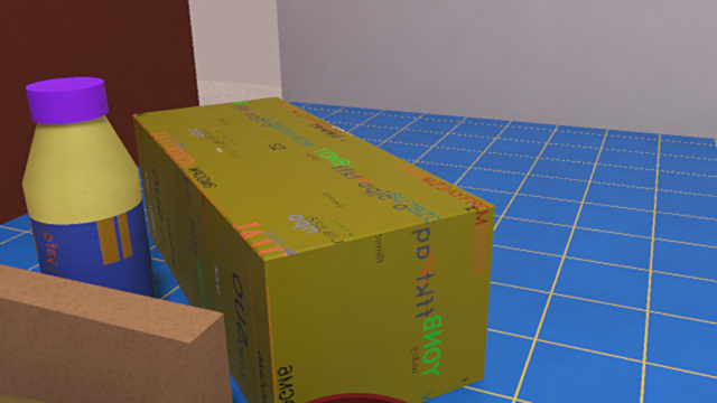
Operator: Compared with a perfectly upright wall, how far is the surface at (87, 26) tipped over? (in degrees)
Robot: 0
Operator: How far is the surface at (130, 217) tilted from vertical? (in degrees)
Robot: 0
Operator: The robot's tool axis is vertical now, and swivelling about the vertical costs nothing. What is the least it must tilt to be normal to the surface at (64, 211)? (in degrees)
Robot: 90
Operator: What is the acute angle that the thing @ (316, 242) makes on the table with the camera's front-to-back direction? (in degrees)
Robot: 28
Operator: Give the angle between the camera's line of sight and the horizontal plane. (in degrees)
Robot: 21
